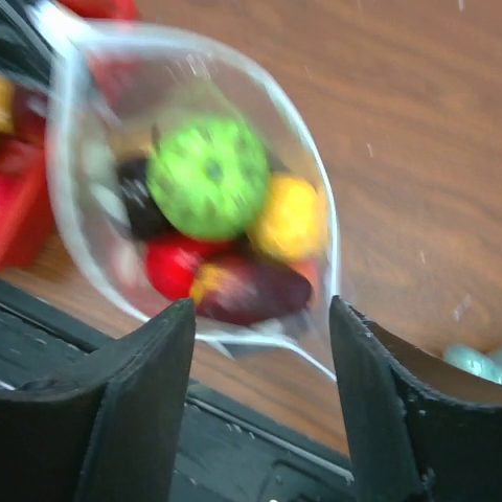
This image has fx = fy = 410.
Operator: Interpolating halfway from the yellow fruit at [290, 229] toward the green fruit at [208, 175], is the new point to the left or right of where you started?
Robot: left
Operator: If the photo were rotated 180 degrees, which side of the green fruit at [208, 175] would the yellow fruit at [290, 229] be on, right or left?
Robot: left
